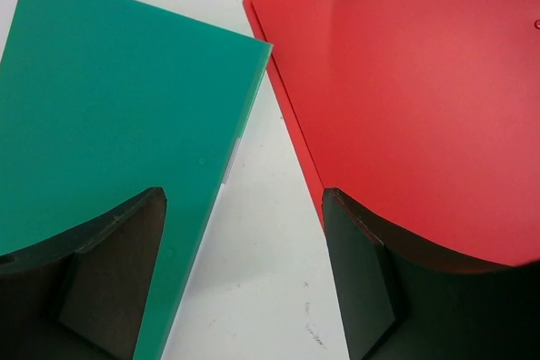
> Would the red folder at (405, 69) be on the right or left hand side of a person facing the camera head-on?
left
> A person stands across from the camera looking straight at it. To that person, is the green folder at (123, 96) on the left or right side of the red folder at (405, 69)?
right
